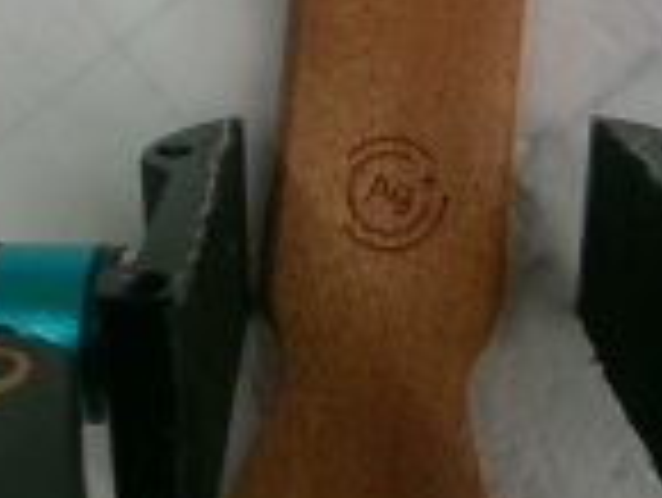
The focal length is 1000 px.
[INFO] Distance (the wooden spatula located at <399, 98>, the spot at <413, 404>): 31 mm
[INFO] nearer the camera, the spot at <134, 422> or the spot at <394, 116>: the spot at <134, 422>
[INFO] the wooden spatula located at <399, 98> camera distance: 101 mm
[INFO] the spot at <632, 354> z distance from camera: 85 mm
[INFO] direct distance the spot at <312, 249>–the spot at <632, 354>: 30 mm
[INFO] estimated depth of the spot at <413, 404>: 102 mm
[INFO] camera-to-spot at <312, 249> distance: 95 mm
